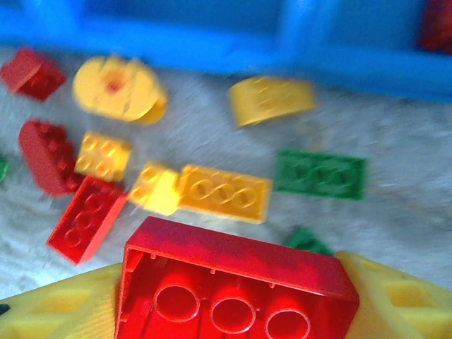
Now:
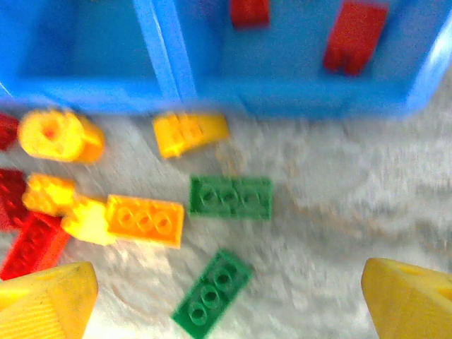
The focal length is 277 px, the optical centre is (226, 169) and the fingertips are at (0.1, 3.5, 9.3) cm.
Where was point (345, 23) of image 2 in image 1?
out of view
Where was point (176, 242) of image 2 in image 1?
[258, 219]
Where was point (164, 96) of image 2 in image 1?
[278, 59]
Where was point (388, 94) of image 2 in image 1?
out of view
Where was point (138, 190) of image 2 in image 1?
[206, 159]
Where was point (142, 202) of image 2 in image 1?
[222, 174]
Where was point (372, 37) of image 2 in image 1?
out of view
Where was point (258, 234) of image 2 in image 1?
[337, 214]
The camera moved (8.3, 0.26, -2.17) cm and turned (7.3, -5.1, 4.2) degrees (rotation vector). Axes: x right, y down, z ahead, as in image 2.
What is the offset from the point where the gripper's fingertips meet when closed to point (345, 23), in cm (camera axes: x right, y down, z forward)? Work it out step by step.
Same point in image 1: out of view, so can't triangulate
Estimated depth ≈ 19.6 cm
Right of the camera ≈ 8.5 cm
Down from the camera ≈ -10.5 cm
Offset = (right, down, depth) - fingertips = (8.5, -10.5, 19.6) - (0.1, 3.5, 9.3) = (8.4, -14.0, 10.3) cm
Between the fingers? no
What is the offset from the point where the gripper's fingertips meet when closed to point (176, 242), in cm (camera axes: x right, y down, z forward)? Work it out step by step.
Same point in image 1: (258, 219)
Lens distortion: small
Without the rotation = (258, 219) rotated by (-7.3, 5.1, -4.2) degrees = (290, 254)
Shift in x = 290 - 176 = 114 px
Pixels from centre = 290 - 226 = 64 px
Depth = (focal length · move right - pixels from centre · move ahead) / shift = (277 · 8.3 - 64 · (-2.17)) / 114 = (2299.1 - (-138.88)) / 114 = 2437.98 / 114 = 21.4 cm
Right of the camera = (x - centre x) · depth / focal length = (176 - 226) · 21.4 / 277 = -3.9 cm
Down from the camera = (y - centre y) · depth / focal length = (242 - 169) · 21.4 / 277 = 5.6 cm
Offset = (right, down, depth) - fingertips = (-3.9, 5.6, 21.4) - (0.1, 3.5, 9.3) = (-4.0, 2.1, 12.1) cm
Between the fingers? no
